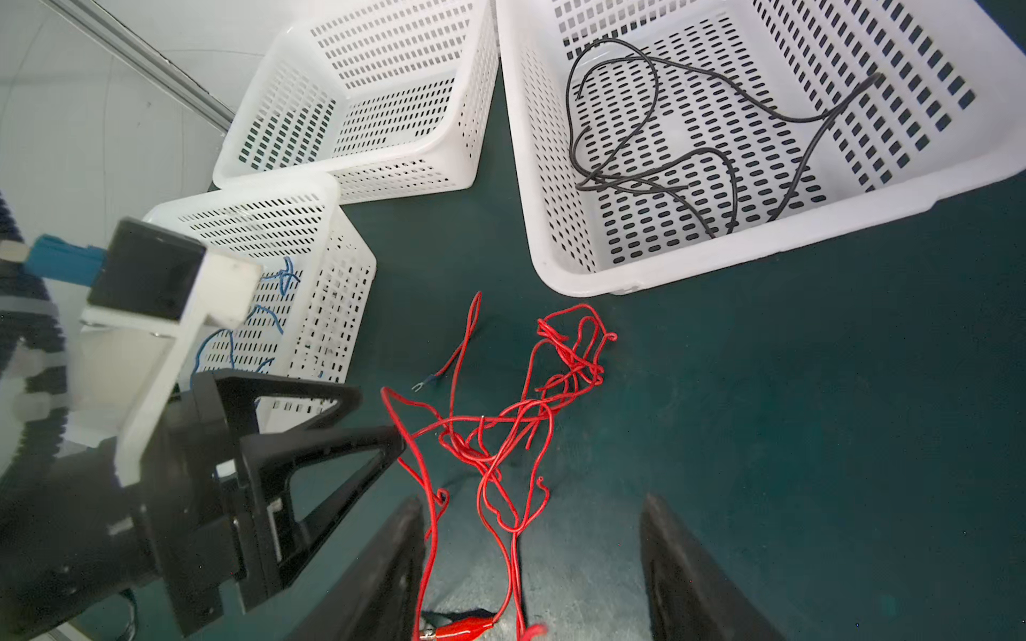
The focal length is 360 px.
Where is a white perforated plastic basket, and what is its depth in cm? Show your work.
Position in the image: (272, 219)
Opposite edges: (233, 187), (345, 375)
Apparent size = √((345 − 233)² + (375 − 187)²) = 219 px
True size ≈ 23.8 cm
Distance from the camera = focal length × true size / apparent size = 360 × 23.8 / 219 = 39.1 cm
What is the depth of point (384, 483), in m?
0.339
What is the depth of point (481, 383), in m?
0.338
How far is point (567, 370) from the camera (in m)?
0.313
